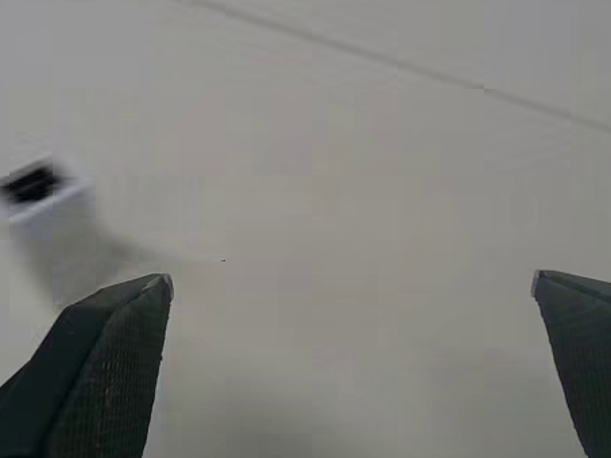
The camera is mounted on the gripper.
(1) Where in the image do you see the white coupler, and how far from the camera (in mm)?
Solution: (x=47, y=209), 126 mm
